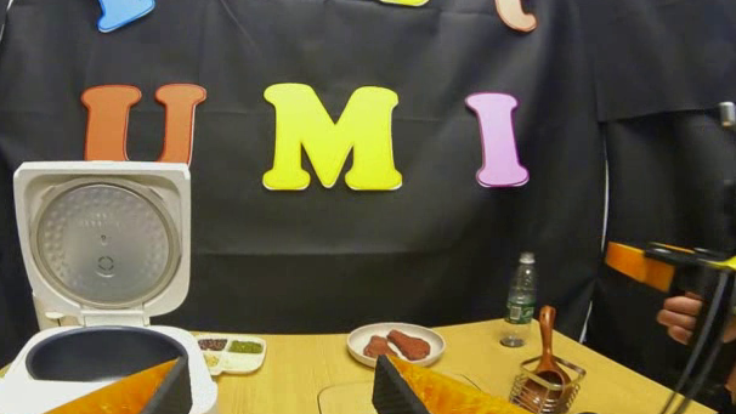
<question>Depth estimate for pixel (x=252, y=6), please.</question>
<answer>82.9 centimetres.</answer>
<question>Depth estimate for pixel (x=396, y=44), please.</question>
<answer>91.7 centimetres.</answer>
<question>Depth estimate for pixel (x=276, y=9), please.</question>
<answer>84.6 centimetres.</answer>
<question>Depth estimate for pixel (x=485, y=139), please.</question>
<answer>95.1 centimetres.</answer>
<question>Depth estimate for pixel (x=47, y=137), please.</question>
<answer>67.4 centimetres.</answer>
